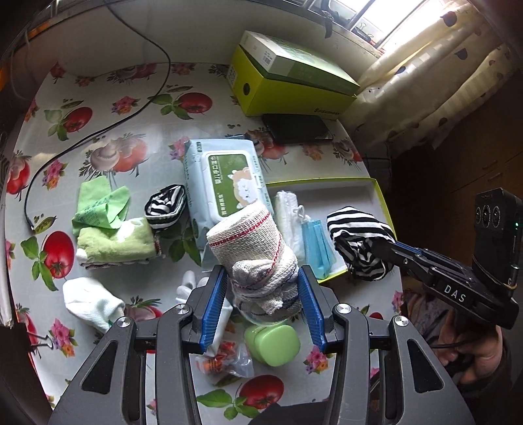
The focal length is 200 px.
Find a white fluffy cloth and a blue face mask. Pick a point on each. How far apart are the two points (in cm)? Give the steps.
White fluffy cloth: pixel (247, 242), depth ≈ 10.7 cm
Blue face mask: pixel (320, 257), depth ≈ 27.1 cm
Difference across the image ≈ 10.0 cm
Depth difference = 27.1 − 10.7 = 16.4 cm
Distance = √(difference across the image² + depth difference²) = √(10.0² + 16.4²) = 19.2 cm
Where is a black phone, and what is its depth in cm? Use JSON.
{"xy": [287, 128], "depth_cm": 37.4}
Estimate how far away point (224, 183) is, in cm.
22.1
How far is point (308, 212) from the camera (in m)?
0.33
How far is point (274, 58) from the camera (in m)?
0.24
